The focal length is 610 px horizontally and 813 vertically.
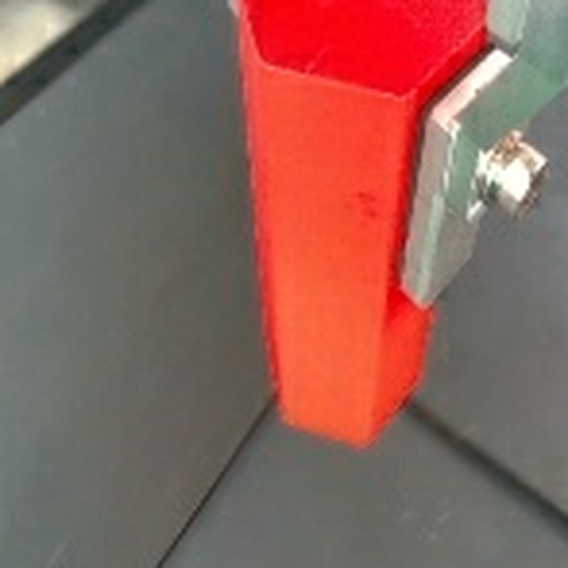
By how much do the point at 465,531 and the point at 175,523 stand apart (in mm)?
185

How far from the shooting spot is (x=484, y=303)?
1.277 ft

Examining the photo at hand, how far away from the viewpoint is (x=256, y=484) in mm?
407

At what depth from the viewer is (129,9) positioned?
15.32 inches

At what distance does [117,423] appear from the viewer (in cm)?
36.9

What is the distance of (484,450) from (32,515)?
0.914 feet

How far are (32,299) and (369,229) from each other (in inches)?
10.72

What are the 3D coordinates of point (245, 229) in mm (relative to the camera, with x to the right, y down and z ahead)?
(-26, -28, 422)

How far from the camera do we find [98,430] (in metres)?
0.36

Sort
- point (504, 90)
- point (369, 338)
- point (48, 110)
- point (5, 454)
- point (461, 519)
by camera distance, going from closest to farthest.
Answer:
point (504, 90) → point (369, 338) → point (5, 454) → point (48, 110) → point (461, 519)

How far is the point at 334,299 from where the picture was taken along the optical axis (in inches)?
5.64

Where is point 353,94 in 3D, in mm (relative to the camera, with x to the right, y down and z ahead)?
(13, -26, 111)

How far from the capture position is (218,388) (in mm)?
406

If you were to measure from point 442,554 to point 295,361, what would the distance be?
0.26m

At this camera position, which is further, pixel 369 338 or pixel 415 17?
pixel 369 338

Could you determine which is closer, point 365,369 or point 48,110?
point 365,369

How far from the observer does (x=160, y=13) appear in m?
0.40

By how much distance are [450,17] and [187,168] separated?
0.30 m

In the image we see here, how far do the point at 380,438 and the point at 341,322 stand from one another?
285 mm

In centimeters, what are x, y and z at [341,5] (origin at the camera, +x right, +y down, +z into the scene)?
(1.2, -4.1, 12.1)

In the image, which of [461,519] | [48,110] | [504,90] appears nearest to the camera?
[504,90]

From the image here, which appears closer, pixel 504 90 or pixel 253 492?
pixel 504 90

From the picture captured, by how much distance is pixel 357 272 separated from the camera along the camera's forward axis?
13.6cm
